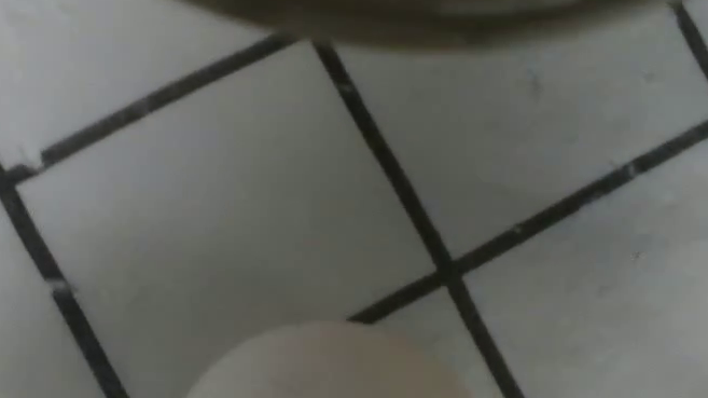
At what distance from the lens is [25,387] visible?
126 mm

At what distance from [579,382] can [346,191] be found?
0.042m

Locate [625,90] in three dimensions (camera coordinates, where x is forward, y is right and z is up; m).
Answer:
(0.142, 0.039, 0.015)

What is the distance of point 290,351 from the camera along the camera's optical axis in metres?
0.108

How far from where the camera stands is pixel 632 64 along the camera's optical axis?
14.3 centimetres

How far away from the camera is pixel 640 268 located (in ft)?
0.459

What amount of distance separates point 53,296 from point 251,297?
0.086 ft

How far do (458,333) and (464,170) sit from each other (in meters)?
0.023

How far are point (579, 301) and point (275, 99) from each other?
51 millimetres

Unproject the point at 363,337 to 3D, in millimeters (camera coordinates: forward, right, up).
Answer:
(111, 1, -16)

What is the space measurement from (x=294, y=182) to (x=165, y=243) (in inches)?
0.77

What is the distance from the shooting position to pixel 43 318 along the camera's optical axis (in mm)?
127

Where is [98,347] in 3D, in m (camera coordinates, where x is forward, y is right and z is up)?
(0.127, -0.034, -0.020)

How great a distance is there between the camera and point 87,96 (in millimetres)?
131

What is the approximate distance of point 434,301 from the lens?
135 millimetres

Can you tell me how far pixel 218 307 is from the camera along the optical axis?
0.427ft

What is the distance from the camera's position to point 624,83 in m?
0.142

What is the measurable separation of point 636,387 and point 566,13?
0.054 metres
